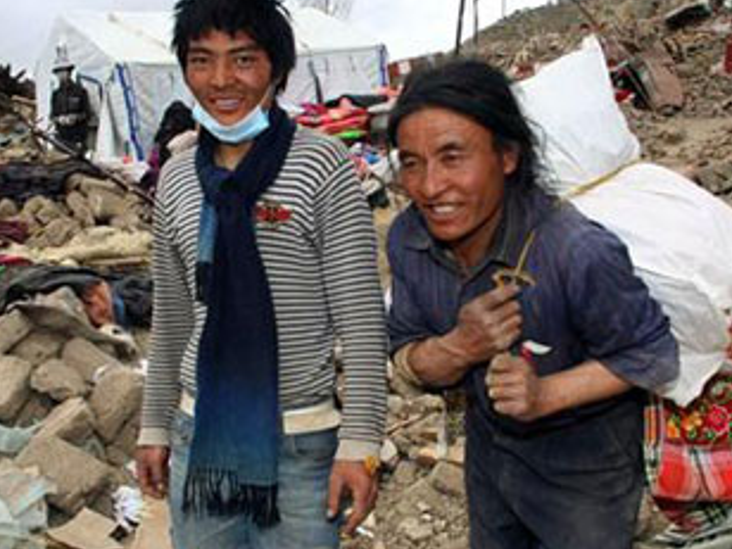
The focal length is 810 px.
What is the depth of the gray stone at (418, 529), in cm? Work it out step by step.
Edges: (399, 524), (433, 535)
Physical size ≈ 14.9 cm
Size in pixels = sqrt((433 - 399)^2 + (535 - 524)^2) = 36 px
Depth = focal length * physical size / size in pixels = 810 * 14.9 / 36 = 335.2 cm
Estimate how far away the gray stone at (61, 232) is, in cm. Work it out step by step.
Edges: (40, 247), (73, 219)
Physical size ≈ 38.8 cm
Size in pixels = sqrt((73 - 40)^2 + (247 - 219)^2) = 43 px
Depth = focal length * physical size / size in pixels = 810 * 38.8 / 43 = 730.9 cm
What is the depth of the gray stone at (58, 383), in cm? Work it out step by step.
Edges: (30, 384), (87, 385)
Physical size ≈ 29.0 cm
Size in pixels = sqrt((87 - 30)^2 + (385 - 384)^2) = 57 px
Depth = focal length * physical size / size in pixels = 810 * 29.0 / 57 = 412.1 cm
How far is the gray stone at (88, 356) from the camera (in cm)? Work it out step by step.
Edges: (68, 340), (102, 371)
Physical size ≈ 25.5 cm
Size in pixels = sqrt((102 - 68)^2 + (371 - 340)^2) = 46 px
Depth = focal length * physical size / size in pixels = 810 * 25.5 / 46 = 449.0 cm
